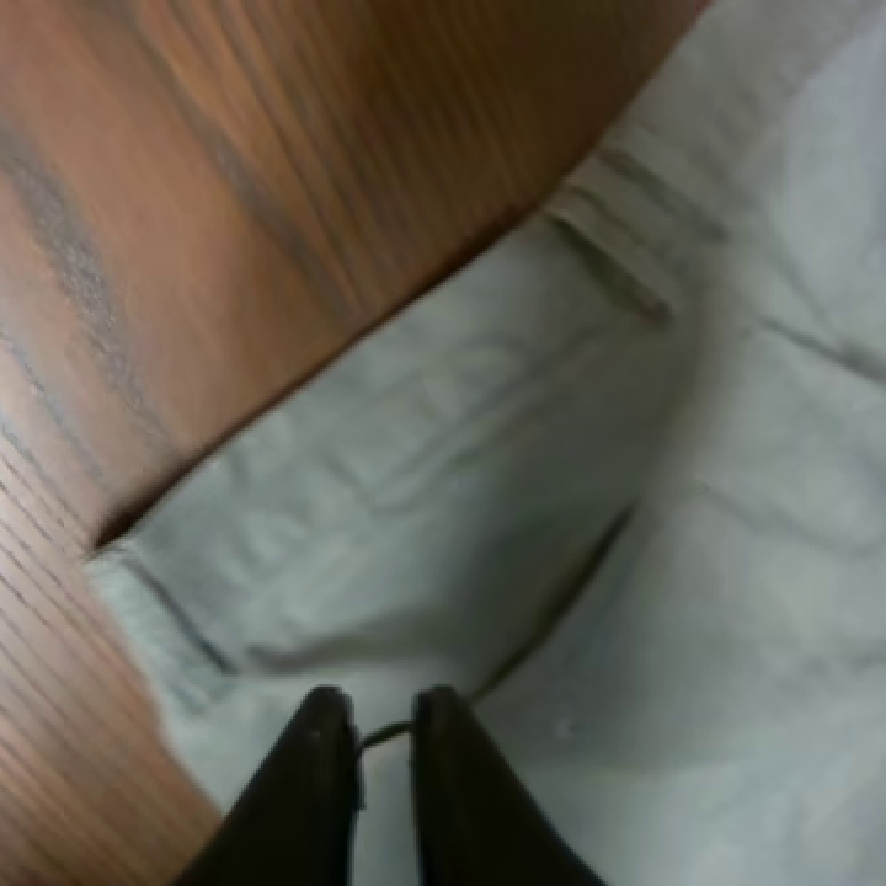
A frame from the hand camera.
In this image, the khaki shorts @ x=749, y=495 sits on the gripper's right.
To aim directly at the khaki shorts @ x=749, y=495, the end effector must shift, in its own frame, down.
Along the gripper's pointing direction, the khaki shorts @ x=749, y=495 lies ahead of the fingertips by 18.4 centimetres.
